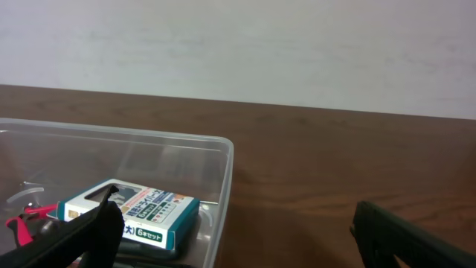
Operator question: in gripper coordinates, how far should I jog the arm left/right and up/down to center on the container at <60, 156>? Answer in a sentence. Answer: The gripper should go 219 mm to the left and 79 mm down.
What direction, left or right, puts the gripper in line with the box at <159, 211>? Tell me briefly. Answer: Left for the box at <159, 211>.
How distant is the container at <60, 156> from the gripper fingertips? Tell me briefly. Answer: It measures 297 mm.
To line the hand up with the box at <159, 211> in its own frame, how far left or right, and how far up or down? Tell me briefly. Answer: It's 82 mm to the left and 111 mm down.
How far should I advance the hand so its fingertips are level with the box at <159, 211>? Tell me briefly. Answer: It's 126 mm.
